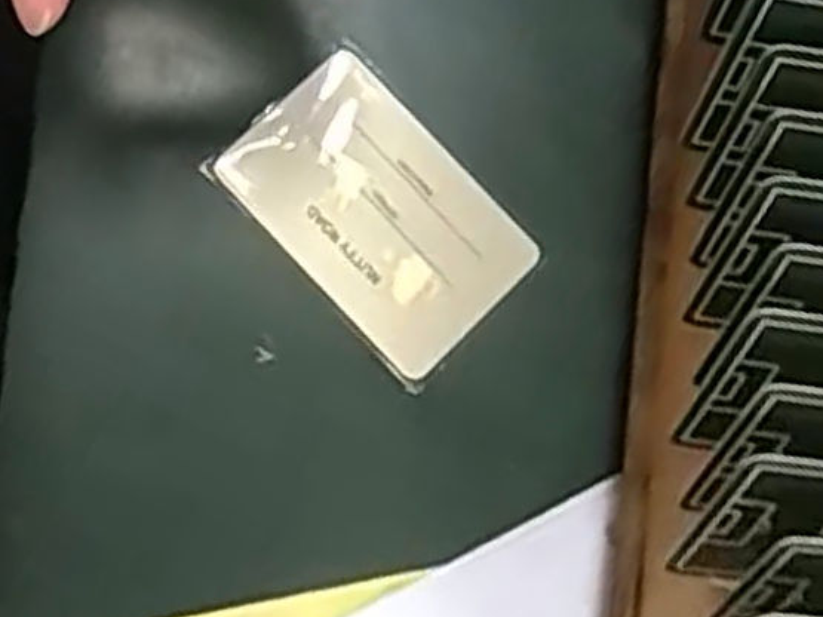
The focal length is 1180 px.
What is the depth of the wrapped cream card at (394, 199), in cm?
33.8
